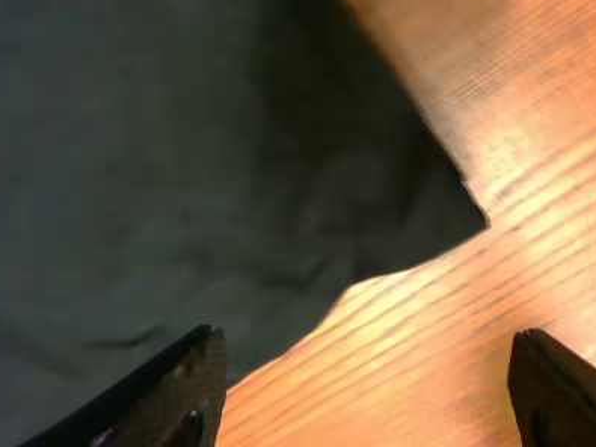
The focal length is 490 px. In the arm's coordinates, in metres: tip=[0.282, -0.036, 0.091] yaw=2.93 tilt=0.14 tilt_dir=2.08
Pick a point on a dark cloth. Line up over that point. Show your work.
Dark cloth: at (171, 166)
Spot straight below the gripper: (343, 126)
Error right in the picture: about -0.066 m
Error up in the picture: about -0.015 m
Picture right, in the arm's axes = (cos(yaw), sin(yaw)) = (cos(2.93), sin(2.93)) = (-0.978, 0.210)
Picture up, in the arm's axes = (-sin(yaw), cos(yaw)) = (-0.210, -0.978)
Move = error right * picture right + error up * picture up = -0.066 * (-0.978, 0.210) + (-0.015) * (-0.210, -0.978) = (0.068, 0.001) m
New position = tip + move = (0.282, -0.036) + (0.068, 0.001) = (0.350, -0.035) m
Length of the move = sqrt(0.068^2 + 0.001^2) = 0.068 m
Lined up already (within 0.02 m)? 0.068 >= 0.02, so no
